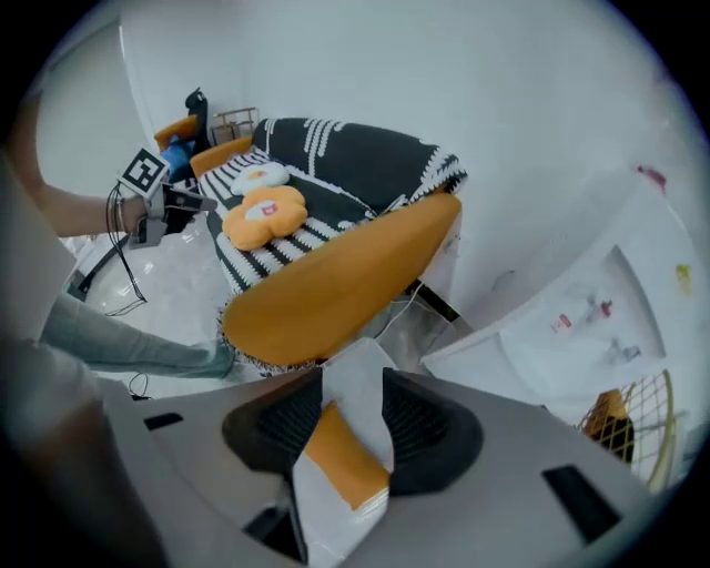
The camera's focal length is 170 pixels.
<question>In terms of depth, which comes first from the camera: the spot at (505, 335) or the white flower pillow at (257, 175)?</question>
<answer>The spot at (505, 335) is closer.</answer>
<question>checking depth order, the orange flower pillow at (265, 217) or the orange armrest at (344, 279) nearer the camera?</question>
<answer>The orange armrest is closest.</answer>
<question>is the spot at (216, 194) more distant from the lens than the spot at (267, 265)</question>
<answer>yes</answer>
